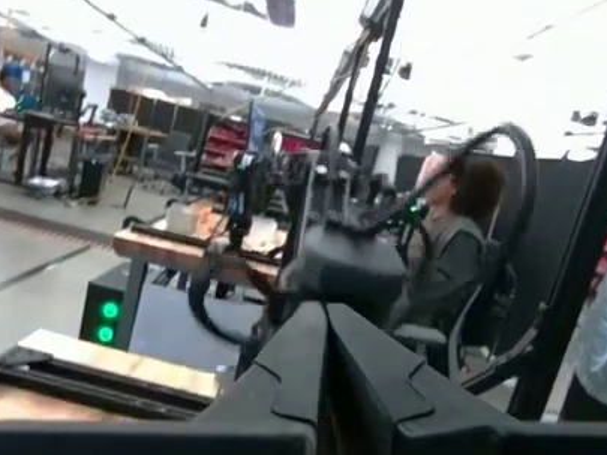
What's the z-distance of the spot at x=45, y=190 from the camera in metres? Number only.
5.31
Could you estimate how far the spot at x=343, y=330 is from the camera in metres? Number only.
0.09
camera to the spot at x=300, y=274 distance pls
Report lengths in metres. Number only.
0.28
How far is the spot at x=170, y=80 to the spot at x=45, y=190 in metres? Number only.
1.87
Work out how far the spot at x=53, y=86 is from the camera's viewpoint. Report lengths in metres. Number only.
5.19
